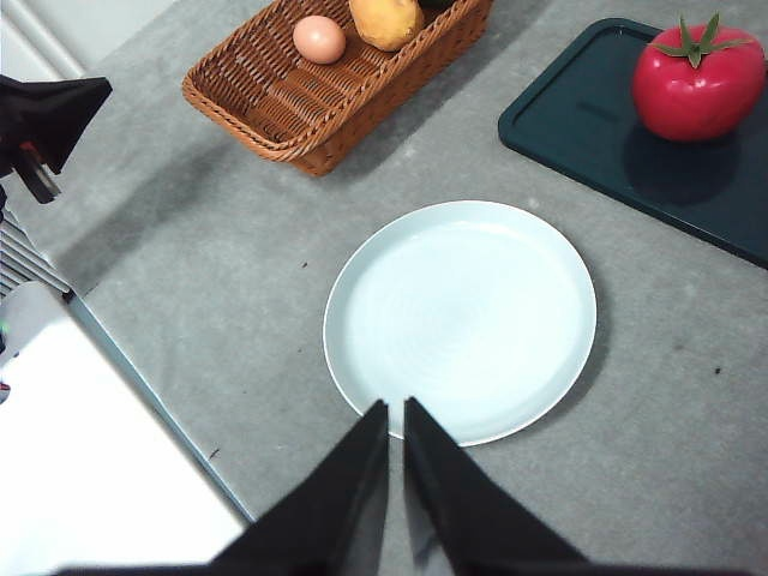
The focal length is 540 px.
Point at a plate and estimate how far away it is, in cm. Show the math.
Pixel: (462, 318)
Endpoints: (326, 303), (593, 339)
Size in pixels = √((593 - 326)² + (339 - 303)²) = 269 px
Real size ≈ 18.5 cm
Distance = focal length · real size / size in pixels = 540 · 18.5 / 269 = 37.1 cm
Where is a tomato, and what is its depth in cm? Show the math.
Pixel: (697, 83)
Endpoints: (691, 25), (707, 138)
Size in pixels = √((707 - 691)² + (138 - 25)²) = 114 px
Real size ≈ 7.7 cm
Distance = focal length · real size / size in pixels = 540 · 7.7 / 114 = 36.5 cm
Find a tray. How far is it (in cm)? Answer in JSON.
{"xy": [588, 119], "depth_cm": 43.6}
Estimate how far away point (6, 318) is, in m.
0.51
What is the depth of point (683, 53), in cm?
35.7
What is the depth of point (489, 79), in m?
0.50
